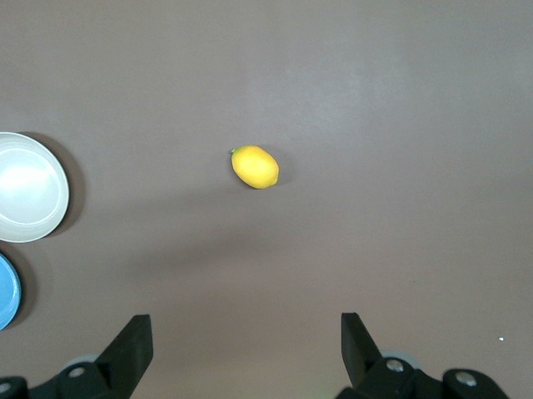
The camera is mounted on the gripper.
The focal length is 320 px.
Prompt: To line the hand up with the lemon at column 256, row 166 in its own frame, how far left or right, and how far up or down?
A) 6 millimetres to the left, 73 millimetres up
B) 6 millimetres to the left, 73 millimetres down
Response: A

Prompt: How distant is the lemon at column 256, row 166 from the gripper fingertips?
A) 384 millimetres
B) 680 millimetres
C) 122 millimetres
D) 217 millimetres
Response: A

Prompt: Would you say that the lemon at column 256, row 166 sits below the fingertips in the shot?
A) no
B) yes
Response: A

